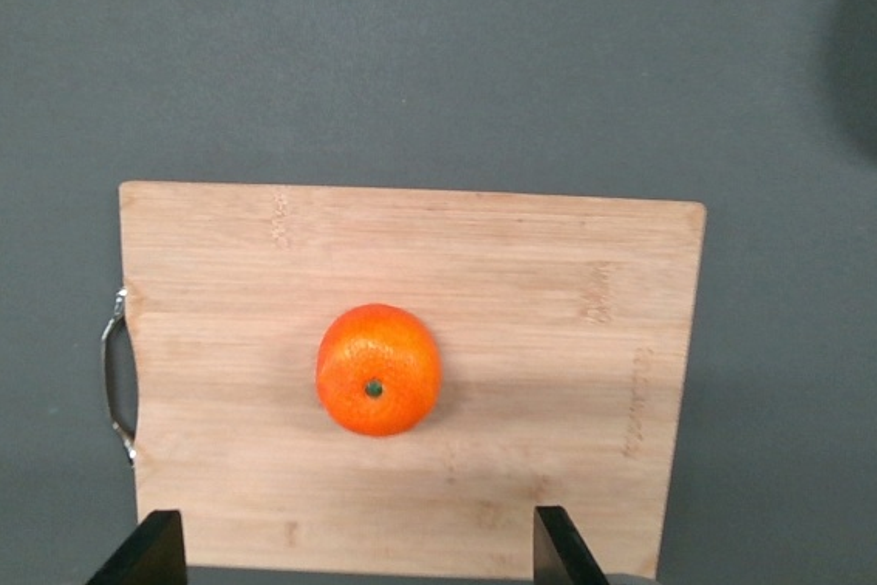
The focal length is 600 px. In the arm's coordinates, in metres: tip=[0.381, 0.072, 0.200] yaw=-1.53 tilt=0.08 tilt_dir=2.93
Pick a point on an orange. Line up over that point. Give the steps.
Orange: at (379, 369)
Spot straight below the gripper: (384, 397)
Offset right in the image: about -0.001 m
Offset up in the image: about 0.015 m
Image right, in the arm's axes = (cos(yaw), sin(yaw)) = (cos(-1.53), sin(-1.53)) = (0.041, -0.999)
Image up, in the arm's axes = (-sin(yaw), cos(yaw)) = (0.999, 0.041)
Move = offset right * image right + offset up * image up = -0.001 * (0.041, -0.999) + 0.015 * (0.999, 0.041) = (0.015, 0.002) m
New position = tip + move = (0.381, 0.072) + (0.015, 0.002) = (0.396, 0.074) m
Length of the move = sqrt(0.015^2 + 0.002^2) = 0.015 m
Lined up before moving (within 0.02 m)? 0.015 < 0.02, so yes
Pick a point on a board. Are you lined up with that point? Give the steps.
Board: at (554, 299)
Spot straight below the gripper: (384, 397)
Offset right in the image: about 0.097 m
Offset up in the image: about 0.041 m
Image right, in the arm's axes = (cos(yaw), sin(yaw)) = (cos(-1.53), sin(-1.53)) = (0.041, -0.999)
Image up, in the arm's axes = (-sin(yaw), cos(yaw)) = (0.999, 0.041)
Move = offset right * image right + offset up * image up = 0.097 * (0.041, -0.999) + 0.041 * (0.999, 0.041) = (0.045, -0.095) m
New position = tip + move = (0.381, 0.072) + (0.045, -0.095) = (0.426, -0.023) m
Length of the move = sqrt(0.045^2 + (-0.095)^2) = 0.105 m
Lined up (within 0.02 m)? 0.105 >= 0.02, so no
